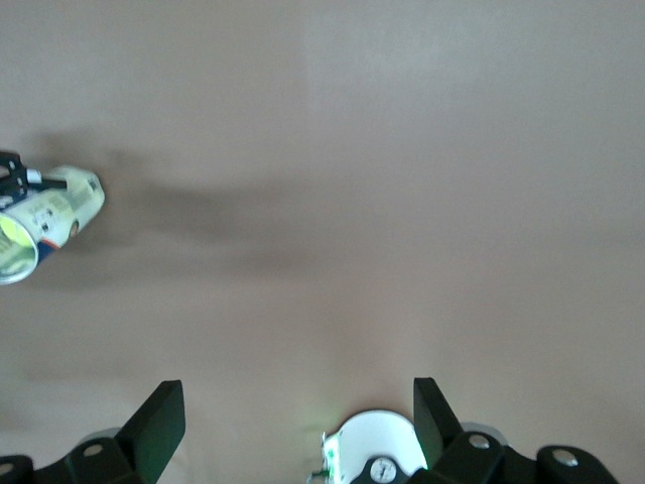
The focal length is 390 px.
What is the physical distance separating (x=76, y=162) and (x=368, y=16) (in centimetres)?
45.3

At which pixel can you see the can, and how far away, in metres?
(44, 227), 0.435 metres

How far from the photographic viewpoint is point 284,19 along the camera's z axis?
0.492m

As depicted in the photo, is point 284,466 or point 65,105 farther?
point 284,466

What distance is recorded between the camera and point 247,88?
0.520 m

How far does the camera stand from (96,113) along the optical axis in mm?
535

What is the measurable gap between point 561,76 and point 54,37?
66.5 centimetres

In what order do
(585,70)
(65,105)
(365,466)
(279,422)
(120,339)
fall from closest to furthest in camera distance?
(585,70), (65,105), (365,466), (120,339), (279,422)

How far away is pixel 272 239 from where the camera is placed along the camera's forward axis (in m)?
0.586

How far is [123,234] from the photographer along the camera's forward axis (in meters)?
0.591

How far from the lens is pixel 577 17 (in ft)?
1.579

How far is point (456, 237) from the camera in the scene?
1.891ft

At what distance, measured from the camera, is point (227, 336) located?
64.2cm

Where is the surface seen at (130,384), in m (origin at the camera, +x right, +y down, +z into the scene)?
(-0.341, 0.248, 0.680)

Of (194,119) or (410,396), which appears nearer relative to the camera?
(194,119)

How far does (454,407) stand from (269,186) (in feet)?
1.611

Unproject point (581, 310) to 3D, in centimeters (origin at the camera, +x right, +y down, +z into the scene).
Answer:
(40.3, 10.4, 60.8)

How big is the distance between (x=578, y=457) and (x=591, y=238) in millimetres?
584
